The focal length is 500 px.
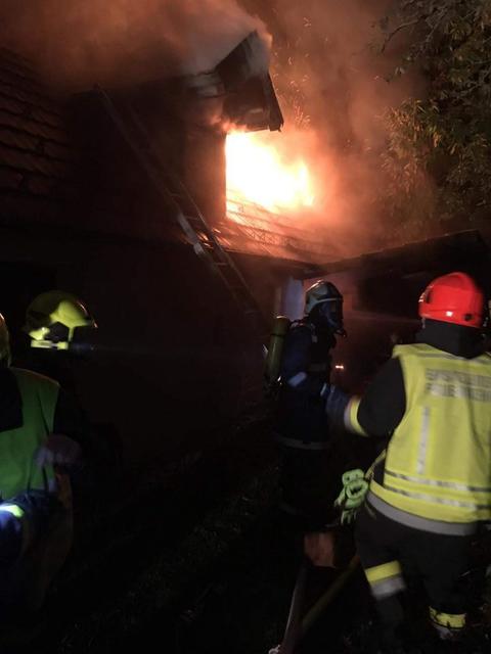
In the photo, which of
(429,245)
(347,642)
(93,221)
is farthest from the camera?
(429,245)

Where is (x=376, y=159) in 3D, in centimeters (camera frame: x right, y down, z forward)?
(434, -552, 1647)

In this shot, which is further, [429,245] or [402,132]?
[402,132]

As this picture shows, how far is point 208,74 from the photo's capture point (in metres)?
7.20

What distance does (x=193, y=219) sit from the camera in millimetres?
6586

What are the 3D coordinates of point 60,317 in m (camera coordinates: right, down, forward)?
(-1.23, -0.06, 3.33)

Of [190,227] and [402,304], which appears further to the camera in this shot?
[402,304]

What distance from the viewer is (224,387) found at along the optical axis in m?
8.27

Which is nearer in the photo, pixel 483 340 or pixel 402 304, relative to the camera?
pixel 483 340

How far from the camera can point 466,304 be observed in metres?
2.78

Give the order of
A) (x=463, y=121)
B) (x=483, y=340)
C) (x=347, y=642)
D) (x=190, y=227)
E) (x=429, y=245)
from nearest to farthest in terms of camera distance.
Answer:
(x=483, y=340) → (x=347, y=642) → (x=190, y=227) → (x=429, y=245) → (x=463, y=121)

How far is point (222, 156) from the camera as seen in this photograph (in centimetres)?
854

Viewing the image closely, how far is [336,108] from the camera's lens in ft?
55.7

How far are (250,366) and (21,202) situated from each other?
5.21 meters

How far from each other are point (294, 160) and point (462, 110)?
4.39 metres

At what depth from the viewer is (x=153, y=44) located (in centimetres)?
725

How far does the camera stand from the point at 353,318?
37.2ft

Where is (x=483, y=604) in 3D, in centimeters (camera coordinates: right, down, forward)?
(166, 193, 347)

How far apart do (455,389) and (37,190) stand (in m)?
4.14

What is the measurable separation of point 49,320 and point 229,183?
7011mm

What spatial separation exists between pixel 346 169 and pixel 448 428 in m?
14.4

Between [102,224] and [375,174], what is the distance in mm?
12871

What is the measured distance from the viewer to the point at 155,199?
6379 millimetres
